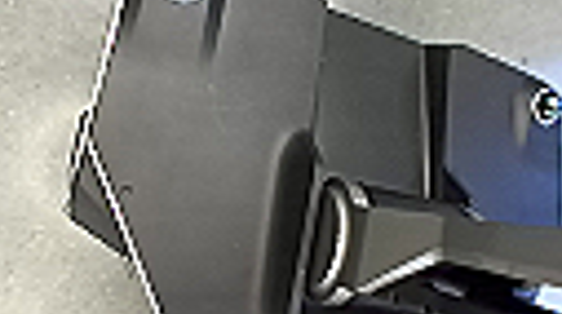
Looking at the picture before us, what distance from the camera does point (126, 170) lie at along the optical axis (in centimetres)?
39.0

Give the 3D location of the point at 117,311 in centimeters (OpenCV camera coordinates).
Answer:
(-28.0, 26.6, 68.1)

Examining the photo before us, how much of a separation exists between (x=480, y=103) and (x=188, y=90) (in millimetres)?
407

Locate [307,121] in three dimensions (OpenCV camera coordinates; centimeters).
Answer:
(3.0, -4.0, 45.8)

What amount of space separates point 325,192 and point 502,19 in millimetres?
866

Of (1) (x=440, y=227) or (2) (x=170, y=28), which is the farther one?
(2) (x=170, y=28)

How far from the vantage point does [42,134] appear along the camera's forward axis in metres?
0.67

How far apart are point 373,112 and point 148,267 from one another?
0.34m

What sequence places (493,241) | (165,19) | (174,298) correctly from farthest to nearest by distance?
1. (165,19)
2. (174,298)
3. (493,241)

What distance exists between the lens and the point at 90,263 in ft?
2.22

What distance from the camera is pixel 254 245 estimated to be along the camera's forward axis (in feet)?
1.33

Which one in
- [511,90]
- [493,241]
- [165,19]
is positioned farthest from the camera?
[511,90]

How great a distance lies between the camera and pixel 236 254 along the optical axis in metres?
0.40

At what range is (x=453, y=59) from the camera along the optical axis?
0.57m

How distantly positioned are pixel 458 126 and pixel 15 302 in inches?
28.73

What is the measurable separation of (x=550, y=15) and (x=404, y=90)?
75.3 cm

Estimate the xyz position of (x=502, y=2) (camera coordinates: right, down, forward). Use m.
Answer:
(0.545, -0.381, 0.993)

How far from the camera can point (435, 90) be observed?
572 millimetres

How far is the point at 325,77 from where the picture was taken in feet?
1.72

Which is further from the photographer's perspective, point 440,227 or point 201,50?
point 201,50

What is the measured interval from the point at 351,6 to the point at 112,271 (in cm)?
69.2

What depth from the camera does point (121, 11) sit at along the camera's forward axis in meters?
0.42

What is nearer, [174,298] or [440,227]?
[440,227]
